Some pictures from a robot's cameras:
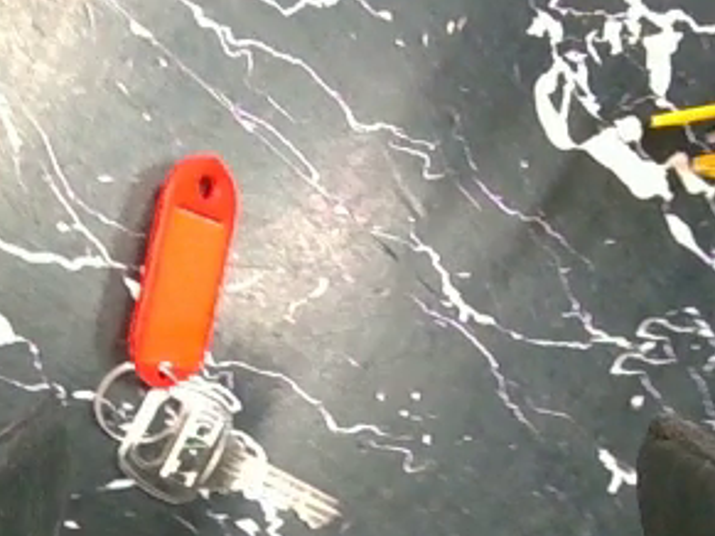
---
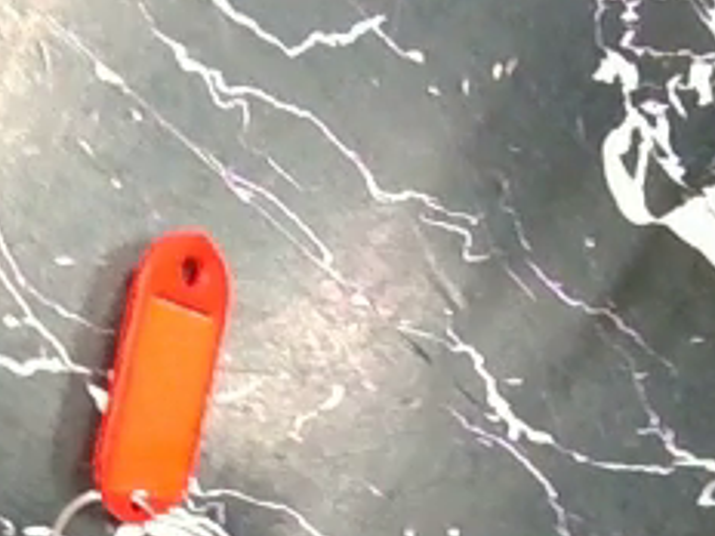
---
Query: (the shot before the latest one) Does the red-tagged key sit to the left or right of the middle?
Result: left
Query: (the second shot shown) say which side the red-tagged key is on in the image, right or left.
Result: left
